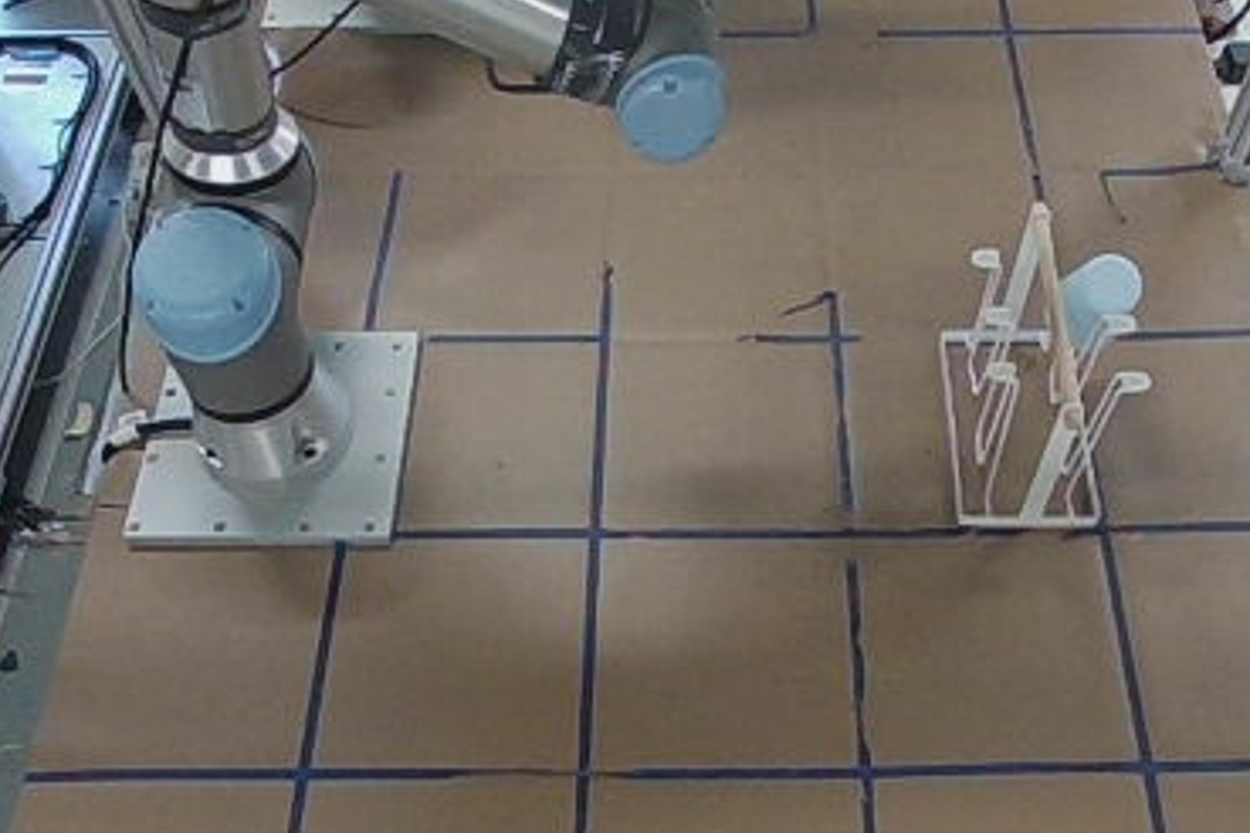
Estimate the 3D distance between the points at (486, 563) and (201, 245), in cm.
36.1
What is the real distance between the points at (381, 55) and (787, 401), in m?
0.706
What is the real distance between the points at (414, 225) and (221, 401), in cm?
38.8
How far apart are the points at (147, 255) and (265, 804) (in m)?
0.466
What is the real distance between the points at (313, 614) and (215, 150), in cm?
40.6
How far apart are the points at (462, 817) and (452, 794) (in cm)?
2.4
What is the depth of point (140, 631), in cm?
113.1
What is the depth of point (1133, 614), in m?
1.133
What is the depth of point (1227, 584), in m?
1.147
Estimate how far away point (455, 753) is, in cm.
107.7
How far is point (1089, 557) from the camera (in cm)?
116.2
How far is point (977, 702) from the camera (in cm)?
109.2
